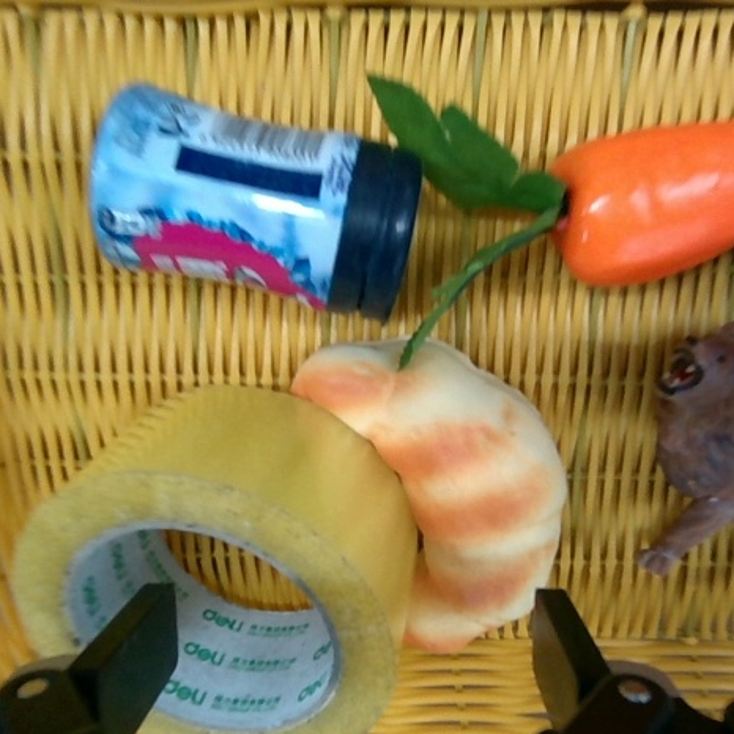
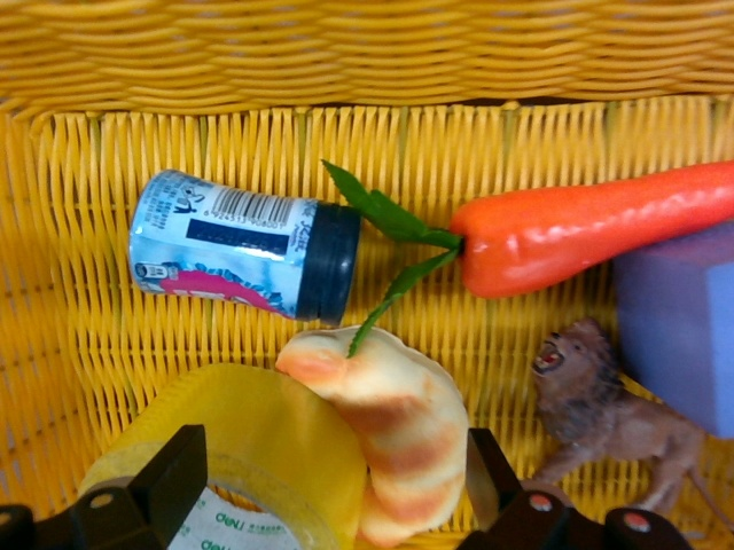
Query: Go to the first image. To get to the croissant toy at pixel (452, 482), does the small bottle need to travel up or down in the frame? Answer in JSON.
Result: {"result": "down"}
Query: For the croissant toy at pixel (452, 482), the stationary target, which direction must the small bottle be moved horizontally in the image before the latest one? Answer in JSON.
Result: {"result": "right"}
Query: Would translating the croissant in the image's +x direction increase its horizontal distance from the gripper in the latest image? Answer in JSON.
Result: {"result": true}
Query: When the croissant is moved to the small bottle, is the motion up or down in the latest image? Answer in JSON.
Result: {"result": "up"}
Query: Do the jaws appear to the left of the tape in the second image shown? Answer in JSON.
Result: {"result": false}
